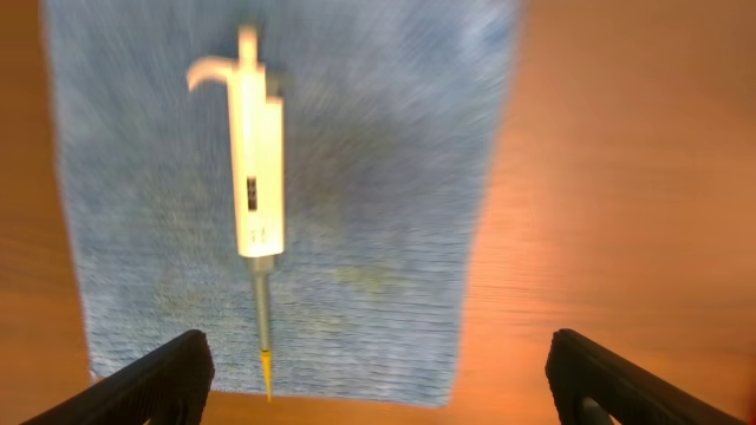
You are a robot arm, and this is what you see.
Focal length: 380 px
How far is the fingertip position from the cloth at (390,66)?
193 mm.
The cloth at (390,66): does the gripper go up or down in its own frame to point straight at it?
Up.
